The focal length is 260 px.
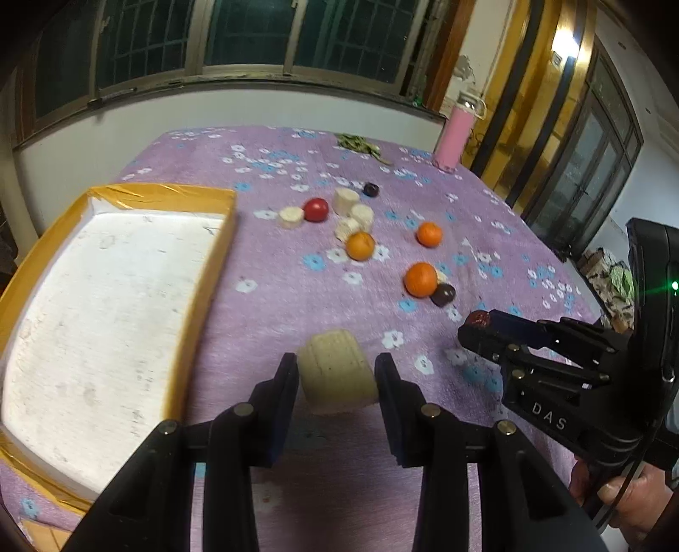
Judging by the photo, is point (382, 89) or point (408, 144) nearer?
point (382, 89)

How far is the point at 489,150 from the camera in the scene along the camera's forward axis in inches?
46.10

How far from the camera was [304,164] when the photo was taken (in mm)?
431

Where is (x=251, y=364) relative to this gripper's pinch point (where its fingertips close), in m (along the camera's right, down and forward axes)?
(-0.061, 0.018, 0.048)

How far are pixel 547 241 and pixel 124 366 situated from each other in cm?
347.7

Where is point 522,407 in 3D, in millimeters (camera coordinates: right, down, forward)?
(91, 56, 93)

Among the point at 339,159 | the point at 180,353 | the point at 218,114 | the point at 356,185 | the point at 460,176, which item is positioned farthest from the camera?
the point at 218,114

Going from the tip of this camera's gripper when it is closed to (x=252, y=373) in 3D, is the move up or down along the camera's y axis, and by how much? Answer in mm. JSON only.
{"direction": "down", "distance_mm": 23}

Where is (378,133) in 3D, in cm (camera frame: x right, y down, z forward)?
(23.2, -85.7, 121.0)

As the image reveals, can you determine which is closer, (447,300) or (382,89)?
(447,300)

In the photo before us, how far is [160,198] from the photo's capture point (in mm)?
246

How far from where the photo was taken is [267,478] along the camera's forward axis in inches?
5.02

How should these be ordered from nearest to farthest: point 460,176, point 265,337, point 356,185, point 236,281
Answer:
point 265,337 → point 236,281 → point 356,185 → point 460,176

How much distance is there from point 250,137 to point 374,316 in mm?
488

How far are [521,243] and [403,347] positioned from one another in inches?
16.33

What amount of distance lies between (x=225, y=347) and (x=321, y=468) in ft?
0.363

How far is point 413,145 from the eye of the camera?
130.0 cm

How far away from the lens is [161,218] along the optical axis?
0.254m

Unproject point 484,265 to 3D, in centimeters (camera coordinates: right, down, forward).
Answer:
(21.9, -3.9, 33.7)

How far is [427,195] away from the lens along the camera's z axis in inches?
17.71

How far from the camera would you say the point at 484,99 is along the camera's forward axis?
105.5cm

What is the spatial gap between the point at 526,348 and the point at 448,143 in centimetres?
63.2

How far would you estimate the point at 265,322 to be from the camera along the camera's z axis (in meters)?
0.204

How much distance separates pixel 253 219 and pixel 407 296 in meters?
0.196

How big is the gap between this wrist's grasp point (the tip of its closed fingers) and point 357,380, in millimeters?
34

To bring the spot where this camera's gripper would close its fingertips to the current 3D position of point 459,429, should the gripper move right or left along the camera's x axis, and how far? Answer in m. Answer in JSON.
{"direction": "right", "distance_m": 0.038}

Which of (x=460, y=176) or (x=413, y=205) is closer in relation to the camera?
(x=413, y=205)
